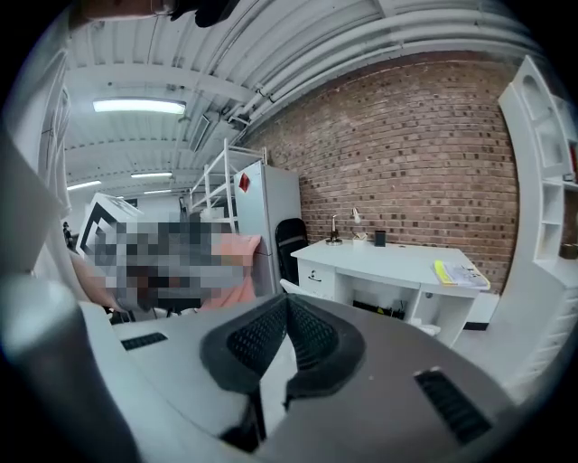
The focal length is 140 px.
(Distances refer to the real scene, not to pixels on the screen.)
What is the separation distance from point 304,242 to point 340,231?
0.41m

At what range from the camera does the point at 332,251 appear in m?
1.04

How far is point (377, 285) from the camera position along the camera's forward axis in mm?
1048

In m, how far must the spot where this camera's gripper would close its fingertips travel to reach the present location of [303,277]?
1.03

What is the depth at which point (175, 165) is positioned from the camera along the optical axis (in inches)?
147.03

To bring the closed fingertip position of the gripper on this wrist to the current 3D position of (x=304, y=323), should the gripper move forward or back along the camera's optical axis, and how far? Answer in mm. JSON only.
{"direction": "back", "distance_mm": 21}

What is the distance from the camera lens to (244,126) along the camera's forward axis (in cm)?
218.0

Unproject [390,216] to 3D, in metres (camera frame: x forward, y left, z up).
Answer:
(1.017, -0.892, 0.081)

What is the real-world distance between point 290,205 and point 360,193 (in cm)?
71.8

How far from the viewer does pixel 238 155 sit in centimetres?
171.3

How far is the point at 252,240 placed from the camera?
4.086 feet

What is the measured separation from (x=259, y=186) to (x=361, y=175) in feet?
3.10

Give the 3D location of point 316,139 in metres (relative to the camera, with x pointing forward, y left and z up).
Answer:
(1.394, -0.335, 0.981)

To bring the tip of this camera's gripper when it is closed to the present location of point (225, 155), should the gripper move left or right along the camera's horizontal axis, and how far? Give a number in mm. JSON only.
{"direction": "left", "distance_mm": 761}

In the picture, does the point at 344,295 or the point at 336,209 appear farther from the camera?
the point at 336,209

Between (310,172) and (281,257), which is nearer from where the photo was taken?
(281,257)

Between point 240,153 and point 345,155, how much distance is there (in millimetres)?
1307

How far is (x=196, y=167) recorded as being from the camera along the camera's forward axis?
14.239 ft

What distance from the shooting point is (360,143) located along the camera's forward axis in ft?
3.54

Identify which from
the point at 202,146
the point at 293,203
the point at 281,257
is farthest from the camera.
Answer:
the point at 202,146

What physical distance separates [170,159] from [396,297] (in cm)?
570.4

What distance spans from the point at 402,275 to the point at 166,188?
6288 millimetres

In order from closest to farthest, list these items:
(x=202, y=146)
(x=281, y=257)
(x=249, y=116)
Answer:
1. (x=281, y=257)
2. (x=249, y=116)
3. (x=202, y=146)

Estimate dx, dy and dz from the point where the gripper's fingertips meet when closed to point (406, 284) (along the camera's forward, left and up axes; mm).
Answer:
(435, -624, -249)

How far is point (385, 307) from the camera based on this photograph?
3.437 ft

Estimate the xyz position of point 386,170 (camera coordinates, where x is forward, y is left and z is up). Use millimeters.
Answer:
(982, -851, 477)

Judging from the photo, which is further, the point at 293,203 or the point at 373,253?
the point at 293,203
